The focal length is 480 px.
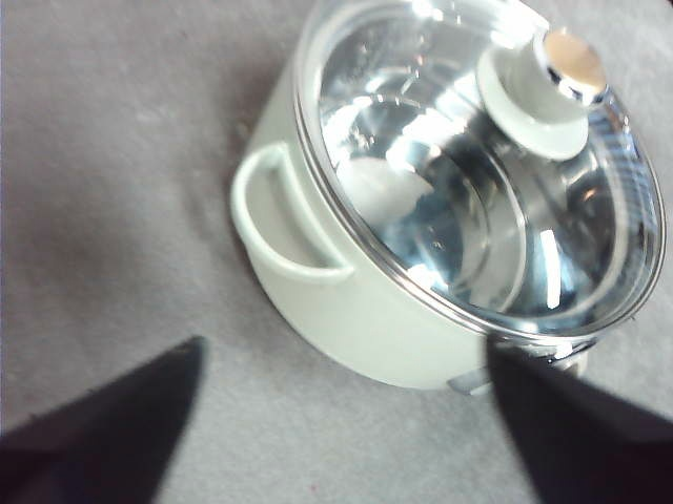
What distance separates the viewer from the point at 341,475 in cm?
30.0

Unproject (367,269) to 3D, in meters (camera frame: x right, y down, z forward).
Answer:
(0.010, 0.007, 0.209)

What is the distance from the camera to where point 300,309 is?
0.888 ft

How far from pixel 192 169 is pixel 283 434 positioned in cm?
19.1

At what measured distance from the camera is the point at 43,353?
0.866 ft

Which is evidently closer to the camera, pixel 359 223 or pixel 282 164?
pixel 359 223

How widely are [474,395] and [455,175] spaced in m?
0.172

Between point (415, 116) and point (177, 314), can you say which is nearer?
point (177, 314)

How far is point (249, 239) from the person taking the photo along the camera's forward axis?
20.5 cm

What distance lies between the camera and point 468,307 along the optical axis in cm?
21.5

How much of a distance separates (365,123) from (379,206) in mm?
64

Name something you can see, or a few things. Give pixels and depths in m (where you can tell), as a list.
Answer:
- pot (347, 316): 0.244 m
- knob (542, 85): 0.212 m
- glass lid (453, 210)

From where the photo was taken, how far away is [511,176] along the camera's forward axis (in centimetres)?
36.5

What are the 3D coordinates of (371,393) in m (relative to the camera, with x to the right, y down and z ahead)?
(0.019, 0.097, 0.329)

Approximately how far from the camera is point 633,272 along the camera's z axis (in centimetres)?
27.4

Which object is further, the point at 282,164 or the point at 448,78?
the point at 448,78

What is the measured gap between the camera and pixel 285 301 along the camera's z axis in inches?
11.00

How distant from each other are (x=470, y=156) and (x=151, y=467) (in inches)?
12.95
